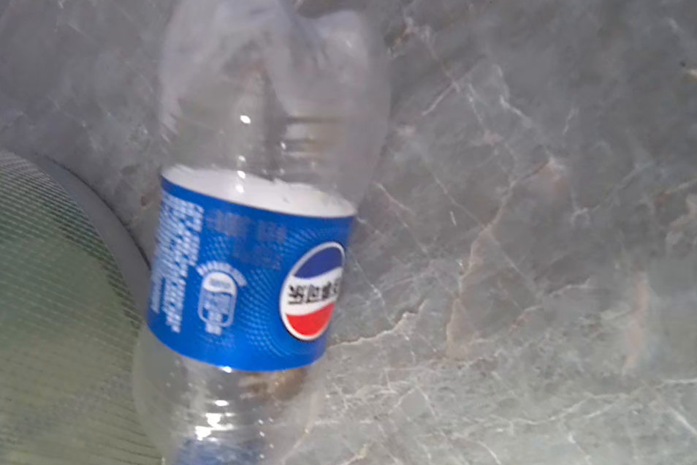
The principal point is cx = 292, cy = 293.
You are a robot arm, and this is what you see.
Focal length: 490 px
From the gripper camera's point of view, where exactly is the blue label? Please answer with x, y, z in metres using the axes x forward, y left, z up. [0.124, 0.015, 0.004]
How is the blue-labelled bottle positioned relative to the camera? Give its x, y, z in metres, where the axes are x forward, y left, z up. [0.118, 0.007, 0.045]
